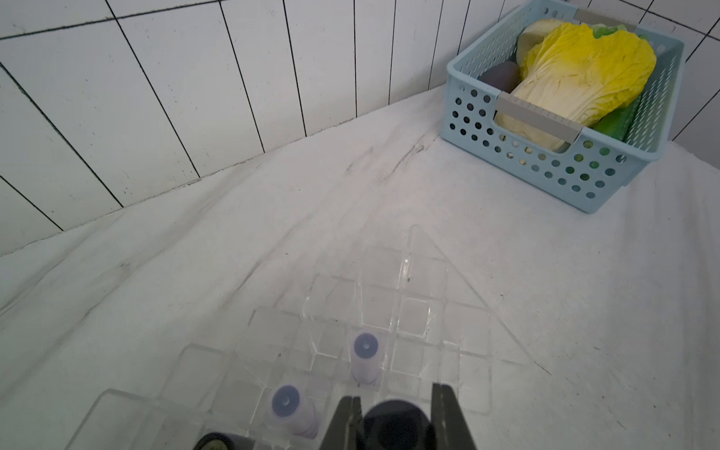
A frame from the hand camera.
Operator: Please compute the straight-line distance between the organizer at <422, 291> and the spot at pixel <47, 261>. In cm, please. No need to be exact.
Robot: 31 cm
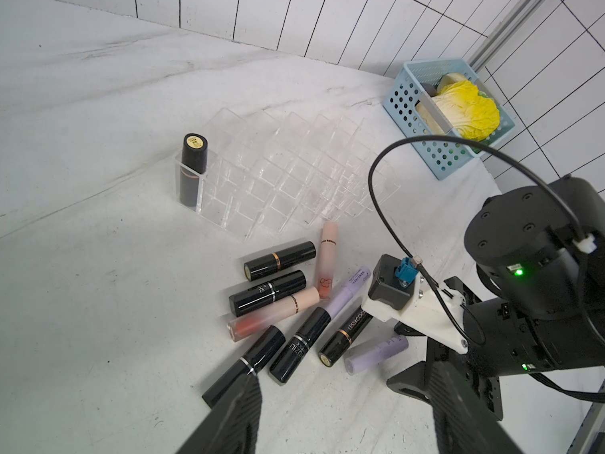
Operator: Please compute the straight-line distance between the organizer at <290, 176> and the lipsticks at <268, 293>. In cm, please. No need to be exact.
Robot: 15 cm
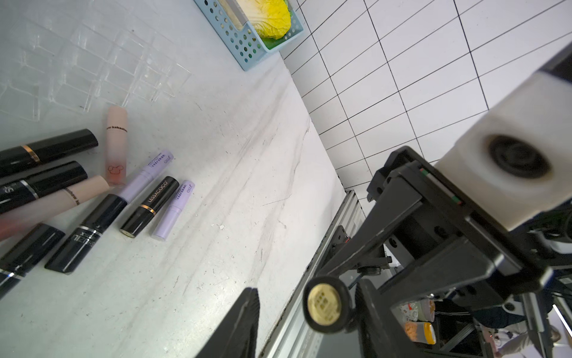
Operator: Please compute the straight-line distance between the marble at <216, 155> and the spot at pixel <217, 41>. In cm, please. No need to be exact.
Robot: 25 cm
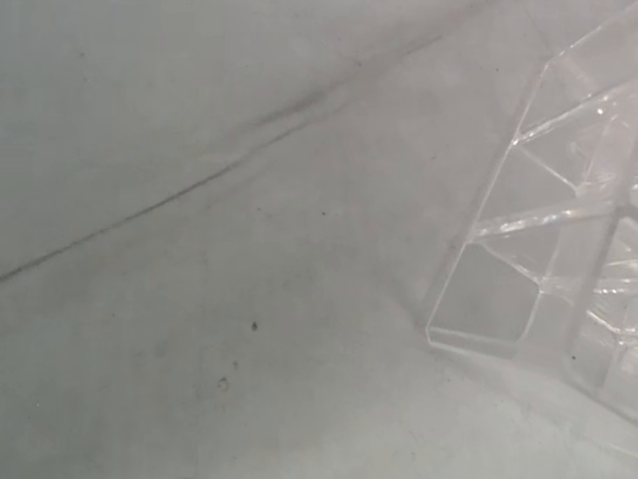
Operator: Please compute the straight-line distance between the spot at pixel <84, 375> and the spot at pixel <607, 371>. In cm, please. No need to be exact.
Robot: 13 cm
